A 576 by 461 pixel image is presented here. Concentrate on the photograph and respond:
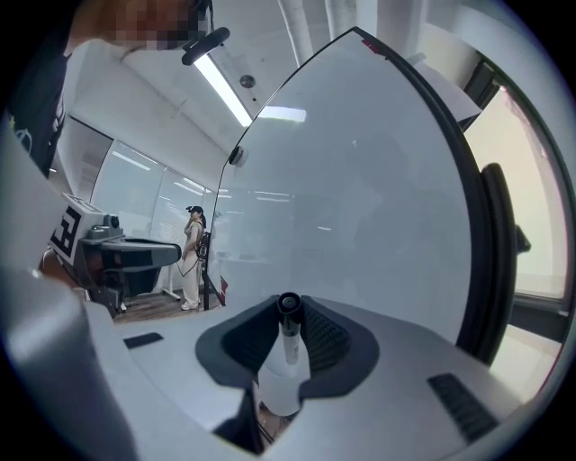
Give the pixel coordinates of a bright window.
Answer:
(532, 207)

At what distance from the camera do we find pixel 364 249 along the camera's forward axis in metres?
0.132

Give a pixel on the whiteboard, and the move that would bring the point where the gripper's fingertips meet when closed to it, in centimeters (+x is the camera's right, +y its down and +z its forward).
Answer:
(360, 198), offset (8.7, -8.8, 3.6)

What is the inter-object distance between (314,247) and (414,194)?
13.4 centimetres

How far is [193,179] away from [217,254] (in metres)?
2.849

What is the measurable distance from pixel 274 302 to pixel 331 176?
0.171m

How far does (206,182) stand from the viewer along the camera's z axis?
2914 millimetres

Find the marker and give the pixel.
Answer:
(290,329)

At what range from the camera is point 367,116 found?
0.137m

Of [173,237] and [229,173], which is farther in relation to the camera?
[173,237]

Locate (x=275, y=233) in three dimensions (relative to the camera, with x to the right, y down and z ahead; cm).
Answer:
(-2.9, 0.8, 26.8)

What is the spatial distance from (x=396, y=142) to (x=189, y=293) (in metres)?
2.609

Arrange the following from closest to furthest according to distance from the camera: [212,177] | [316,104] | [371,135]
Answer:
[371,135] → [316,104] → [212,177]

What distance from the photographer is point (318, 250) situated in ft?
0.595

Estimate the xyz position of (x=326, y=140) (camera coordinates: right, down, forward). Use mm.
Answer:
(58, -144, 193)

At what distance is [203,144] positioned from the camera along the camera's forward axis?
2542 mm

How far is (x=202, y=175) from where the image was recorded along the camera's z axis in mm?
2750

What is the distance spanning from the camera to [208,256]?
950 mm

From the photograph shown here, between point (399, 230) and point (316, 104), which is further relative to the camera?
point (316, 104)

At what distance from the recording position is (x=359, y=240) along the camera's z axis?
13.8 centimetres
